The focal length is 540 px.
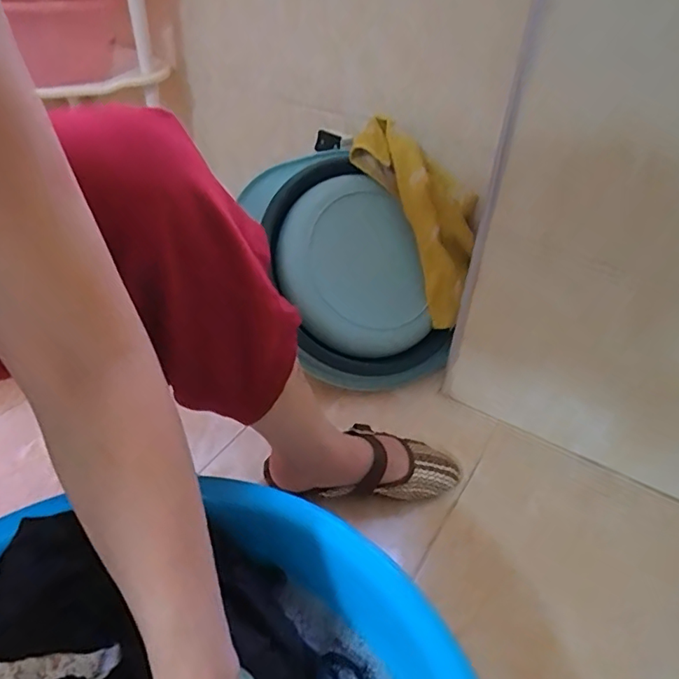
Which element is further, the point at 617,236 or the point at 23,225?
the point at 617,236

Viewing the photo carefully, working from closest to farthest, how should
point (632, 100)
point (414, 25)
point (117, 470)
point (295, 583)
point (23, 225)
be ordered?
point (23, 225), point (117, 470), point (632, 100), point (295, 583), point (414, 25)

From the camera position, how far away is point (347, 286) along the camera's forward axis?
0.79m

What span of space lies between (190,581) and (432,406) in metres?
0.54

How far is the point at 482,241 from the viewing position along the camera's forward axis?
2.186 ft

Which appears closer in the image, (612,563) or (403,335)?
(612,563)

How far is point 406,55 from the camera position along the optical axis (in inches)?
35.40

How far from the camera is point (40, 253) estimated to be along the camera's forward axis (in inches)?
9.55

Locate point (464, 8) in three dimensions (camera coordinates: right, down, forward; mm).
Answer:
(165, -438, 711)

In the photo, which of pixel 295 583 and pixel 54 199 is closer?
pixel 54 199

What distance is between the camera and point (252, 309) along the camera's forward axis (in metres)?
0.42

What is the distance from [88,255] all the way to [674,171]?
0.45 m

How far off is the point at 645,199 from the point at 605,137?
0.262ft

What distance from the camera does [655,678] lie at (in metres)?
0.53

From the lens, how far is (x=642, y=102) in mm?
383

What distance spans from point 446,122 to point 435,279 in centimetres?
27.1

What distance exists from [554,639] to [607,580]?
10.1cm

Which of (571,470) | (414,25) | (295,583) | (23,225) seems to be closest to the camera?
(23,225)

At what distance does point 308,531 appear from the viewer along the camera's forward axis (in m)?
0.46

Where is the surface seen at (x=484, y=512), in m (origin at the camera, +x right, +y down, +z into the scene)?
(0.185, 0.221, 0.688)

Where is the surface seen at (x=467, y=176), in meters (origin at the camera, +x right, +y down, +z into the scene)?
(0.216, -0.276, 0.911)

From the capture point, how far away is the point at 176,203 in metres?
0.36

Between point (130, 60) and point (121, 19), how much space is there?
2.60 inches
